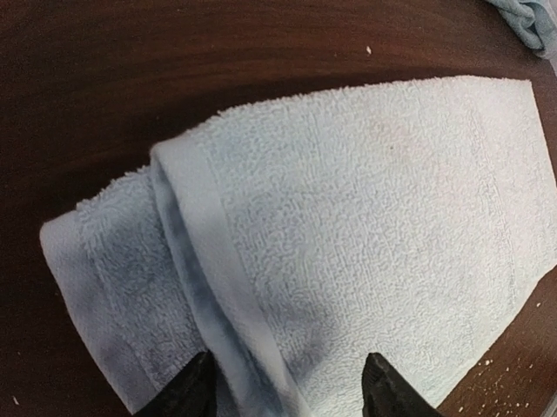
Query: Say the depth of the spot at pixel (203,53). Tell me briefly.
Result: Looking through the camera, the spot at pixel (203,53) is about 4.5 in away.
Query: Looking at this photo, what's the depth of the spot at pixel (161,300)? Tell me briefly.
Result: The depth of the spot at pixel (161,300) is 3.5 in.
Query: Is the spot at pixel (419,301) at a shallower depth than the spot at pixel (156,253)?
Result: No.
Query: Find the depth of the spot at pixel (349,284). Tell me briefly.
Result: Relative to the camera, the spot at pixel (349,284) sits at a depth of 4.4 in.
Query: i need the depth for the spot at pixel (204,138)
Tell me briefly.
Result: In camera coordinates, the spot at pixel (204,138) has a depth of 3.3 in.
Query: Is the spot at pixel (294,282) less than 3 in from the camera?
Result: No.
